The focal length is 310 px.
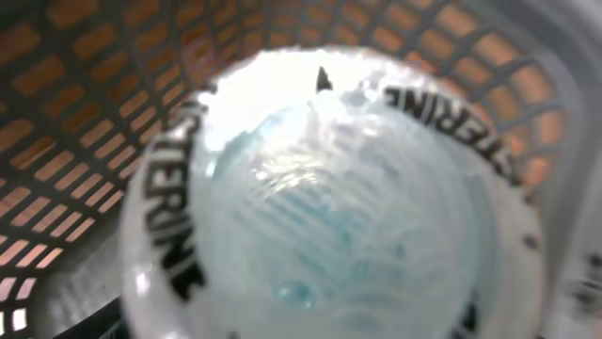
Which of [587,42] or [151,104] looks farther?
[151,104]

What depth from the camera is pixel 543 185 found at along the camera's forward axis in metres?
0.18

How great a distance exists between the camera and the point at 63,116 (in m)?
0.20

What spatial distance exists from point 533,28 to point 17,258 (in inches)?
16.20

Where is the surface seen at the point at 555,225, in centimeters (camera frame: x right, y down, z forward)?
(12.6, 2.7, 15.0)

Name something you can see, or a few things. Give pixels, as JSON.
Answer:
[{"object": "clear mouthwash bottle", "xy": [328, 197]}]

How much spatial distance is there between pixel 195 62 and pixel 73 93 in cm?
10.7

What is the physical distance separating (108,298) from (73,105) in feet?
0.65

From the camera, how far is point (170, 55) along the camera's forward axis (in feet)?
0.80

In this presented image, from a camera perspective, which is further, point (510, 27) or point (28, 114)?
point (510, 27)

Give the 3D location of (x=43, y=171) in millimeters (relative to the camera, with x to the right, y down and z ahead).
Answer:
(-180, 1, 211)

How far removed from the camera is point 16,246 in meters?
0.23

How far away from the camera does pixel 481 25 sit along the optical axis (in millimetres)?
211

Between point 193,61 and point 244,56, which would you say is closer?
point 193,61

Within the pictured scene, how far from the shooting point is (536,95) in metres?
0.21

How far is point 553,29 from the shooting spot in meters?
0.19

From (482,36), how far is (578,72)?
6.1cm

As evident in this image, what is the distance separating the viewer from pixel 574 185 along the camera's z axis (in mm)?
158
